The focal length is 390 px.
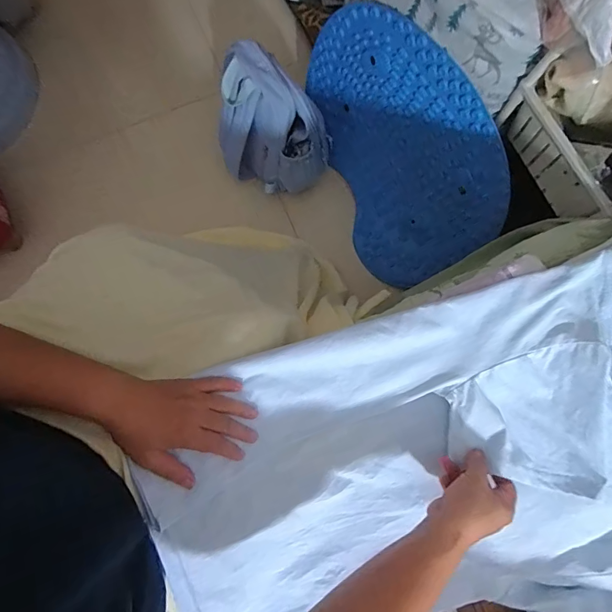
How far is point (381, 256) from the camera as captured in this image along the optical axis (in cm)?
102.4

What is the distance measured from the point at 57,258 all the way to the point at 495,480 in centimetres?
60.8

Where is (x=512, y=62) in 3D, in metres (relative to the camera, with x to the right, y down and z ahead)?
(0.325, -0.382, 0.619)

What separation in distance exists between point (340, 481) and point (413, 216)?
0.670m

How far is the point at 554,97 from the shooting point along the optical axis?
2.131ft

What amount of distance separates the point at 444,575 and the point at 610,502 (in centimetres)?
24.1

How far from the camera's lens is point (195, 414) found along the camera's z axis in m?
0.413

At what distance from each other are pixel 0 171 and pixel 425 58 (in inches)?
47.27

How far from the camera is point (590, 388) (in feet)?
1.501

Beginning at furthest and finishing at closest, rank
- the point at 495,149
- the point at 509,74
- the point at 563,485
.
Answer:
1. the point at 495,149
2. the point at 509,74
3. the point at 563,485

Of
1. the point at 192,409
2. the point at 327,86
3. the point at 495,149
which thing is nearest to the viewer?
the point at 192,409

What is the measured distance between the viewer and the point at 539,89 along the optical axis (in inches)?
25.32

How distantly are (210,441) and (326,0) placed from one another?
1.306 metres

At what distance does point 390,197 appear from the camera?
3.245ft

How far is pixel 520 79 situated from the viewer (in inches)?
25.42

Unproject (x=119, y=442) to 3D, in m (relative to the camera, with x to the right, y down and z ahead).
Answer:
(-0.177, 0.130, 0.371)

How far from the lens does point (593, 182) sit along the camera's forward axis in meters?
0.608

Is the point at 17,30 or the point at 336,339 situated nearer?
the point at 336,339

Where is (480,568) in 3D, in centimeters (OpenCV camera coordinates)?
(21.6, 32.6, 48.3)

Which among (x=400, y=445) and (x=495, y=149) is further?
(x=495, y=149)

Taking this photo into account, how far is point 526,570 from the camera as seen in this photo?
47.2 centimetres

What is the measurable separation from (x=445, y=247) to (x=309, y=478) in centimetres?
64.2

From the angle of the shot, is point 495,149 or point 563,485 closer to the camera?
point 563,485
